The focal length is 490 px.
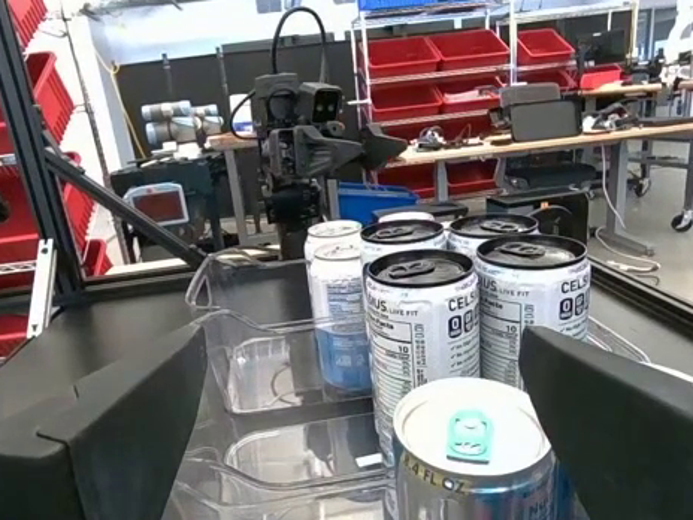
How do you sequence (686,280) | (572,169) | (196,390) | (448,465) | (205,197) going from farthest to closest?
(205,197), (572,169), (686,280), (448,465), (196,390)

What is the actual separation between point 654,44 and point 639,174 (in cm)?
90.7

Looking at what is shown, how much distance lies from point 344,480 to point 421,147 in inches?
98.73

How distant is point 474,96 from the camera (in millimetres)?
2792

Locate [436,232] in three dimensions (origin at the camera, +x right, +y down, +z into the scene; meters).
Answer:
(0.057, -0.018, 0.315)

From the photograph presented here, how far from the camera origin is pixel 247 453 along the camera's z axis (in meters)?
0.361

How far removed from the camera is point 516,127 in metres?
2.498

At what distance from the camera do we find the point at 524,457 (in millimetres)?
150

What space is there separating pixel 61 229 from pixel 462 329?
0.687 m

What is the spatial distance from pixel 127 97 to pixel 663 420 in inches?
135.79

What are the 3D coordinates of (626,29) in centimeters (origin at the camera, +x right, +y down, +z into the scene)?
(180.5, -149.4, 322.2)

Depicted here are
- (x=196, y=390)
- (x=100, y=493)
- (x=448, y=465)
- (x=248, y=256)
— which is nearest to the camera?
(x=100, y=493)

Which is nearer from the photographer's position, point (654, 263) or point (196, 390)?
point (196, 390)

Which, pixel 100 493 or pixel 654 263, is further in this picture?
pixel 654 263

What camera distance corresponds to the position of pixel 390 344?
24.4cm

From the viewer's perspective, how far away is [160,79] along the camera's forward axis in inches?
118.60

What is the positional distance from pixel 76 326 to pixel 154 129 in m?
2.701

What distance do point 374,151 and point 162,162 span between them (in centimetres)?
276.5

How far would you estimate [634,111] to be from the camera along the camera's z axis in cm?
293.1

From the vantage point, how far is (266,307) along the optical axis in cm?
63.9

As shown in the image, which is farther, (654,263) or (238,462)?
(654,263)

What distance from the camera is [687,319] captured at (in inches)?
19.42

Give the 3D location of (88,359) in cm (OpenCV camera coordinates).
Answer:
(-29.7, 11.4, 53.6)
